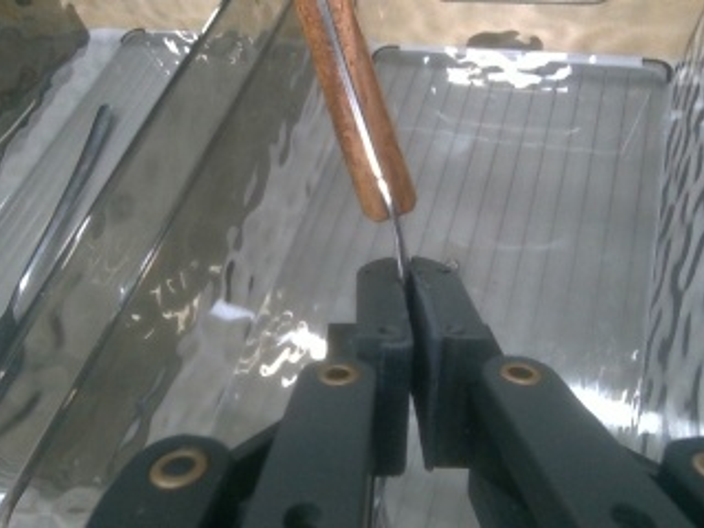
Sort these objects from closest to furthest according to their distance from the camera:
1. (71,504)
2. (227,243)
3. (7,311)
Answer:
1. (71,504)
2. (227,243)
3. (7,311)

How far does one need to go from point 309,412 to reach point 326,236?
15.8 centimetres

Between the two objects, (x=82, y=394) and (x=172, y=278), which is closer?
(x=82, y=394)

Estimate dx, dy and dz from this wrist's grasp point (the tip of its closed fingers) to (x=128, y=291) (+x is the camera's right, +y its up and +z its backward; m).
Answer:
(-0.074, 0.001, -0.025)

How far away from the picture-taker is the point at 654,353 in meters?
0.160

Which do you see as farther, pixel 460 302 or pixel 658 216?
pixel 658 216

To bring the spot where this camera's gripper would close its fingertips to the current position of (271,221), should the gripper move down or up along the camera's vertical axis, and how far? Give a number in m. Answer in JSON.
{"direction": "up", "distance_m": 0.026}

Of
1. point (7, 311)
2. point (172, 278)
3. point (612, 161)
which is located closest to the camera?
point (172, 278)

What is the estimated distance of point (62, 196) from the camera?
0.874ft

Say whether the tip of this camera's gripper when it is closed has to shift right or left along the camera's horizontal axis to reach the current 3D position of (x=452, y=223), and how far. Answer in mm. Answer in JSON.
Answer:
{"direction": "right", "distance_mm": 33}

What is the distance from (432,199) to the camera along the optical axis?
217 mm

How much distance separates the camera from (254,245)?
18.9 centimetres

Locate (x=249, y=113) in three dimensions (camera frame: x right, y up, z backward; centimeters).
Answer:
(-3.7, 5.4, -17.2)

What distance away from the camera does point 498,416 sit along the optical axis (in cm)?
6.5

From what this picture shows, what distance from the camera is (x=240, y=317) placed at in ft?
0.621

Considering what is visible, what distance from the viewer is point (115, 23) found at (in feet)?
1.045

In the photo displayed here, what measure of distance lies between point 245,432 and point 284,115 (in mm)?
126

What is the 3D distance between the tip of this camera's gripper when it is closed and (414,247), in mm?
98

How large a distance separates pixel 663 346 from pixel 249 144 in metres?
0.157

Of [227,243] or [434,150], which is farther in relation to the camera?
[434,150]

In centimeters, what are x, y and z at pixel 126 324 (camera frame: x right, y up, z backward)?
(-6.4, -1.7, -13.6)

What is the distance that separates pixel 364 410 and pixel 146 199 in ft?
0.457

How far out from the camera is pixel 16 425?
14.2 cm

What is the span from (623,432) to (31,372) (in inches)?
7.54

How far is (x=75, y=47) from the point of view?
0.318 m

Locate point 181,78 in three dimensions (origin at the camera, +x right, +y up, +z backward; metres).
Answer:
(-0.063, 0.069, -0.177)

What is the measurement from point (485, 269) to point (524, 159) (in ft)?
0.198
